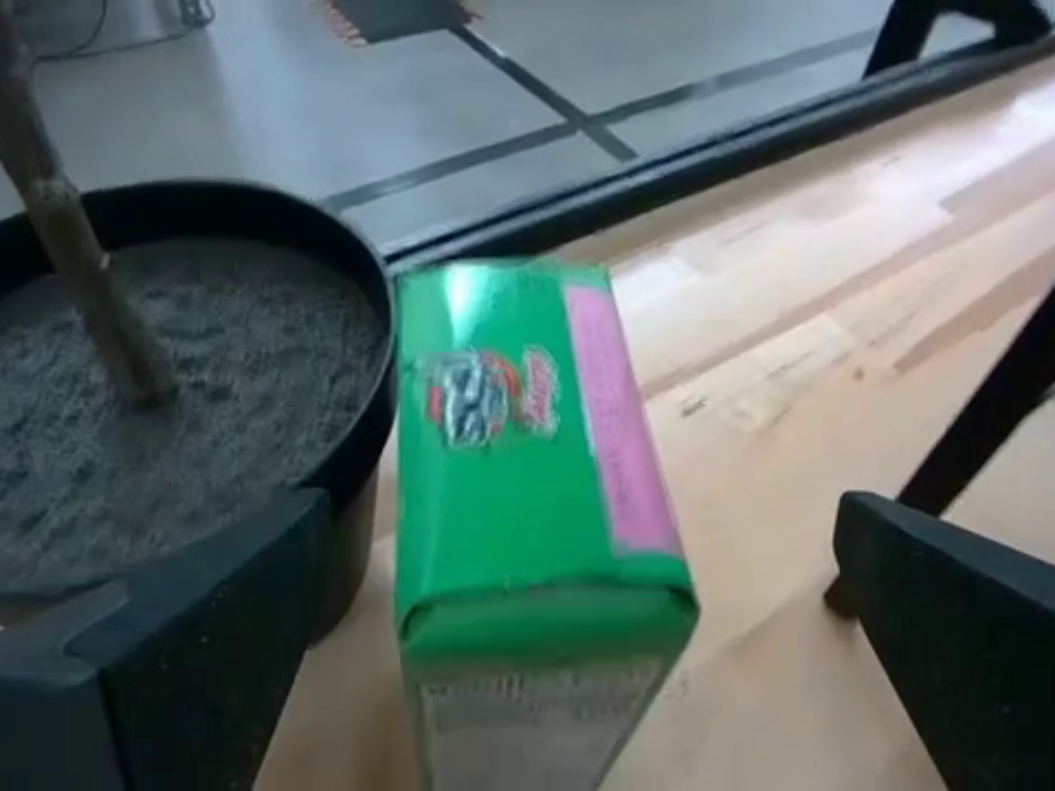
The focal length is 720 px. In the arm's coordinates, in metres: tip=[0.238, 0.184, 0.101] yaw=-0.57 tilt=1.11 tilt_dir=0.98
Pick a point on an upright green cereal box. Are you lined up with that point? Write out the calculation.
Upright green cereal box: pixel (528, 473)
Going straight down, the gripper lands at: (593, 526)
Offset right in the image ≈ -0.010 m
Offset up in the image ≈ -0.001 m
Image right, in the arm's axes = (cos(yaw), sin(yaw)) = (cos(-0.57), sin(-0.57)) = (0.842, -0.540)
Image up, in the arm's axes = (-sin(yaw), cos(yaw)) = (0.540, 0.842)
Move = offset right × image right + offset up × image up = -0.010 × (0.842, -0.540) + (-0.001) × (0.540, 0.842) = (-0.009, 0.005) m
New position = tip + move = (0.238, 0.184) + (-0.009, 0.005) = (0.229, 0.189) m
Length of the move = √((-0.009)² + 0.005²) = 0.010 m
Lined up (within 0.02 m)? 0.010 < 0.02, so yes
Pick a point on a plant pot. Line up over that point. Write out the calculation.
Plant pot: pixel (84, 374)
Going straight down, the gripper lands at: (593, 526)
Offset right in the image ≈ -0.115 m
Offset up in the image ≈ 0.058 m
Image right, in the arm's axes = (cos(yaw), sin(yaw)) = (cos(-0.57), sin(-0.57)) = (0.842, -0.540)
Image up, in the arm's axes = (-sin(yaw), cos(yaw)) = (0.540, 0.842)
Move = offset right × image right + offset up × image up = -0.115 × (0.842, -0.540) + 0.058 × (0.540, 0.842) = (-0.066, 0.111) m
New position = tip + move = (0.238, 0.184) + (-0.066, 0.111) = (0.172, 0.295) m
Length of the move = √((-0.066)² + 0.111²) = 0.129 m
Already lined up (within 0.02 m)? 0.129 ≥ 0.02, so no
